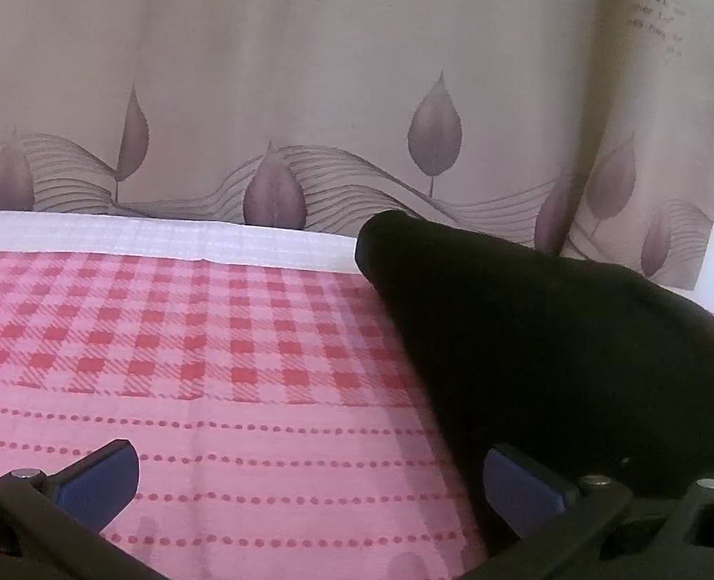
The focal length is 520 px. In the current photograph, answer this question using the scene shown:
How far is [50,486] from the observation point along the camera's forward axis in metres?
0.08

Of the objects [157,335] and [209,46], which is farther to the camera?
[209,46]

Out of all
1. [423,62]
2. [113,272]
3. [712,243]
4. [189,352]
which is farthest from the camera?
[712,243]

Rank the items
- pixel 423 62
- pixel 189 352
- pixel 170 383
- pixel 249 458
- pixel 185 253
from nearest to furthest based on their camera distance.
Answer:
pixel 249 458 < pixel 170 383 < pixel 189 352 < pixel 185 253 < pixel 423 62

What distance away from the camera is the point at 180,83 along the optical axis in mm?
371

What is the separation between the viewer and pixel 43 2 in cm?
32.3

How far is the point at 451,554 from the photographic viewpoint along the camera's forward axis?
0.17 m

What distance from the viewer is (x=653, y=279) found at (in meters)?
0.57

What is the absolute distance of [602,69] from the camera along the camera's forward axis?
0.44m

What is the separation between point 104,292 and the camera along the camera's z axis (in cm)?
28.6

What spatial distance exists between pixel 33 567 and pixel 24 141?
43.1 cm

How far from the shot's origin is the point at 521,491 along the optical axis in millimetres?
110

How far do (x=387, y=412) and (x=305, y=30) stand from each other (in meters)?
0.31

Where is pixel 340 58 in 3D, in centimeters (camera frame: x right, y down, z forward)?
(-1.1, -19.3, 40.4)

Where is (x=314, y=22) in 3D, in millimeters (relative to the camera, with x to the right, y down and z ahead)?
(-31, -220, 386)

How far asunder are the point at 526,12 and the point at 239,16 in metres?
0.26

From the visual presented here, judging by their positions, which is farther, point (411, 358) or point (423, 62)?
point (423, 62)

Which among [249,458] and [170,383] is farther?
[170,383]

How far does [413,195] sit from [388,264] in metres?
0.19

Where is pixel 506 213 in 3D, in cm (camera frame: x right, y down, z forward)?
(14.8, -7.5, 49.6)

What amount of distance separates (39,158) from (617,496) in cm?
46.4

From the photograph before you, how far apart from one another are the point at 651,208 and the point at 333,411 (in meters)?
0.47

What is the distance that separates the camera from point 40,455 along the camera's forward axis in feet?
0.53
